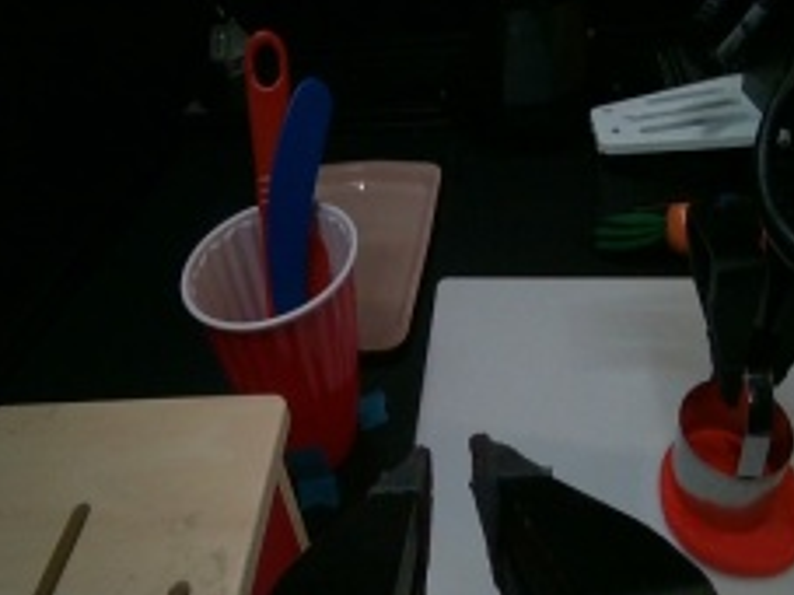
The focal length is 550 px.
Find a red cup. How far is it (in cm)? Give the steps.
Pixel: (306, 355)
Endpoints: (212, 338), (355, 335)
Apparent size = √((355 - 212)² + (338 - 335)²) = 143 px
Physical size ≈ 7.4 cm
Depth = focal length · physical size / apparent size = 550 · 7.4 / 143 = 28.5 cm
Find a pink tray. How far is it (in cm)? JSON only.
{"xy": [390, 204], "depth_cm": 51.5}
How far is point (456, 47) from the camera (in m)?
0.674
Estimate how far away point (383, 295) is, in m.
0.434
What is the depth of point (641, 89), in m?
0.579
